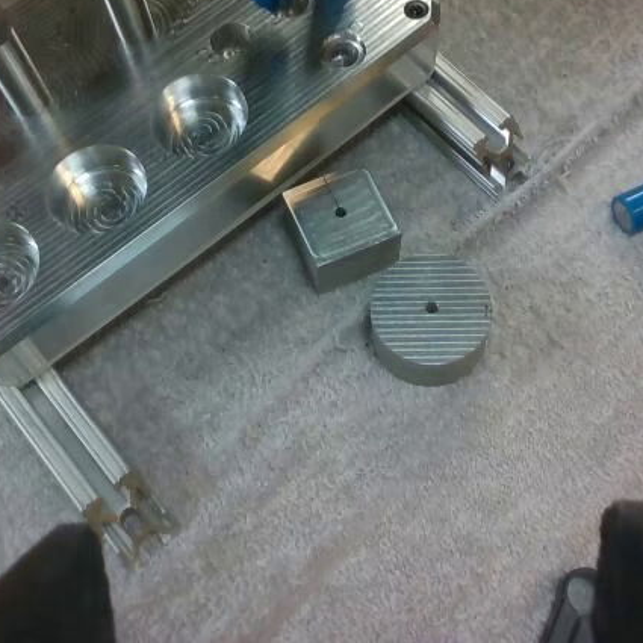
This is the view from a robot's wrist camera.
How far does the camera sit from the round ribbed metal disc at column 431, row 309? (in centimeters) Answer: 37.6 centimeters or so.
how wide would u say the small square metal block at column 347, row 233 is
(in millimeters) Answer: 41 millimeters or so.
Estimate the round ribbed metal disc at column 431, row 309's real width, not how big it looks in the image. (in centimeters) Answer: Maybe 4.8 centimeters.
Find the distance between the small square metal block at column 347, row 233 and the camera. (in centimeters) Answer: Its depth is about 38.8 centimeters.
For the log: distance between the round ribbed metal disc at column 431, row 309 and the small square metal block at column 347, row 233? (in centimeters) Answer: Around 4.8 centimeters, point to point.
